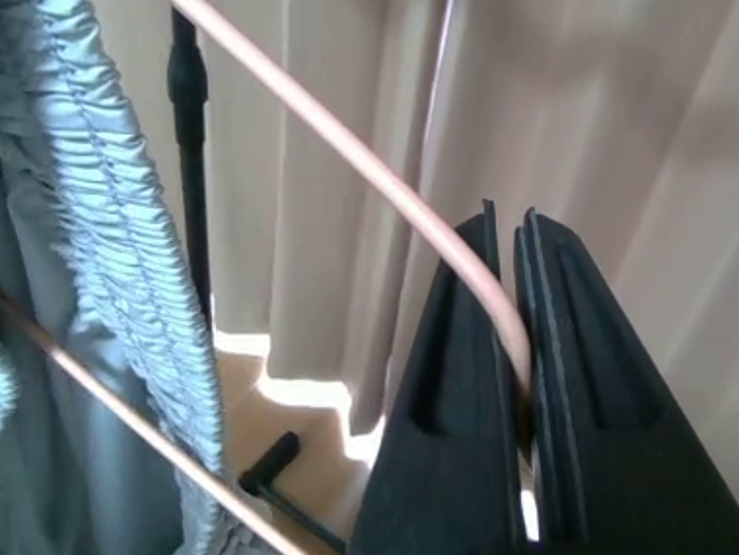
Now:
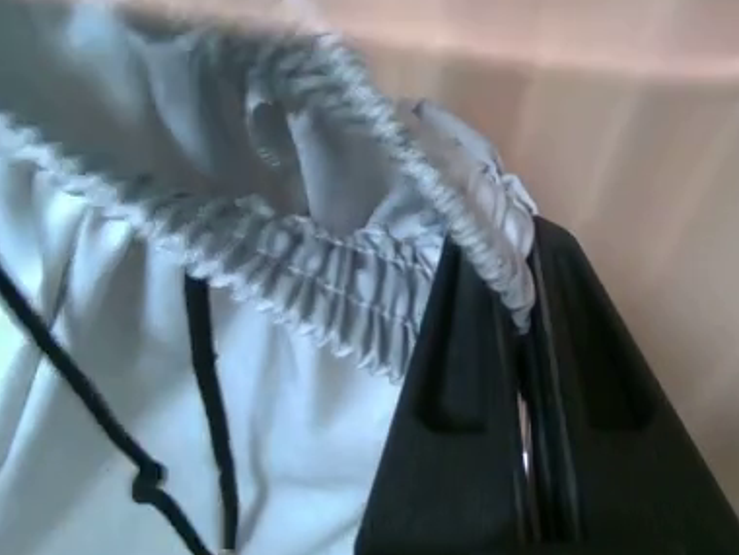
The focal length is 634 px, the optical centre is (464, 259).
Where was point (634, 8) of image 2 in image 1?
out of view
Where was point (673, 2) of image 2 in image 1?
out of view
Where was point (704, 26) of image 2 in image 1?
out of view
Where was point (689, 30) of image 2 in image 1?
out of view
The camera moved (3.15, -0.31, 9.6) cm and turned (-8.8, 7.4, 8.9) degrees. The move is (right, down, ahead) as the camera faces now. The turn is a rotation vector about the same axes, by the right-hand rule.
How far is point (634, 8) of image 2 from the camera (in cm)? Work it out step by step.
Same point in image 1: out of view, so can't triangulate
Estimated depth ≈ 49.9 cm
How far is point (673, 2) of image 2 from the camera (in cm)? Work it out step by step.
Same point in image 1: out of view, so can't triangulate
Estimated depth ≈ 48.8 cm
